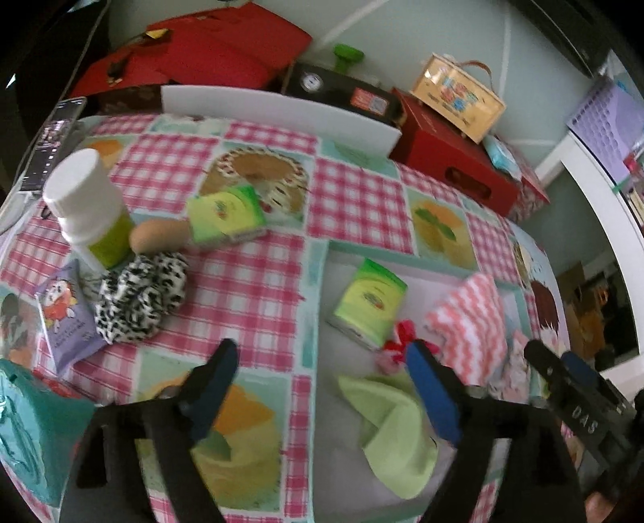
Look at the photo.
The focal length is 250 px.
Q1. Can you estimate how wide the tissue pack @ column 368, row 307 actually is, in mm? A rough figure will do. Reply in plain English.
A1. A gripper closing on the tissue pack @ column 368, row 307 needs an opening of about 47 mm.

Q2. closer to camera: the spotted scrunchie @ column 143, row 297 or the red bow @ column 398, row 336? Reply in plain English.
A2. Looking at the spotted scrunchie @ column 143, row 297 and the red bow @ column 398, row 336, the camera sits closer to the spotted scrunchie.

Q3. How far back from the lens is the tabletop @ column 250, row 281, in mm? A rough figure will do. Reply in plain English.
A3. The distance from the camera to the tabletop @ column 250, row 281 is 198 mm.

Q4. Who is nearer to the camera, the tissue pack @ column 368, row 307 or the green cloth @ column 397, row 426? Reply in plain English.
A4. Between the tissue pack @ column 368, row 307 and the green cloth @ column 397, row 426, the lens is nearest to the green cloth.

